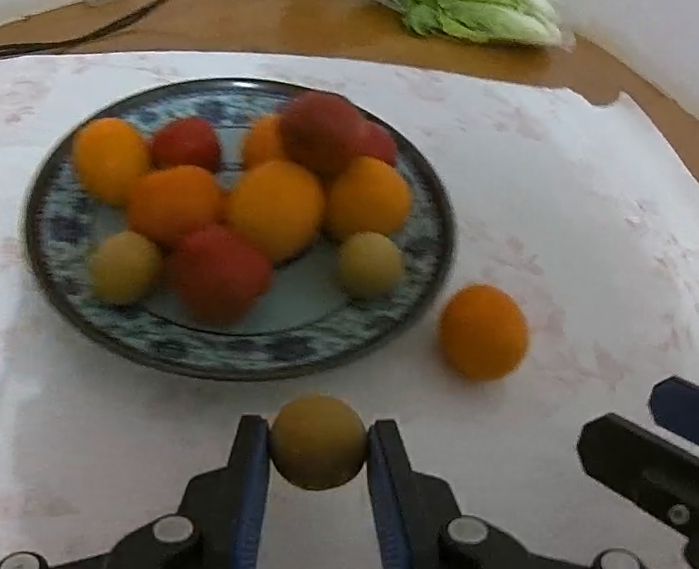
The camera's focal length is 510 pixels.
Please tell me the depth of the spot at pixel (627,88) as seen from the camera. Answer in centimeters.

46.7

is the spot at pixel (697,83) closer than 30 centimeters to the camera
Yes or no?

no

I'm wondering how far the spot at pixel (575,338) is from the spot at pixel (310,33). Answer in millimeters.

297

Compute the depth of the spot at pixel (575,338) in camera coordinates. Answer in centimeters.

21.0

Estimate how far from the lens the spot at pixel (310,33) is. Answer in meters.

0.364

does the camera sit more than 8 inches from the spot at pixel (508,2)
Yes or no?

yes

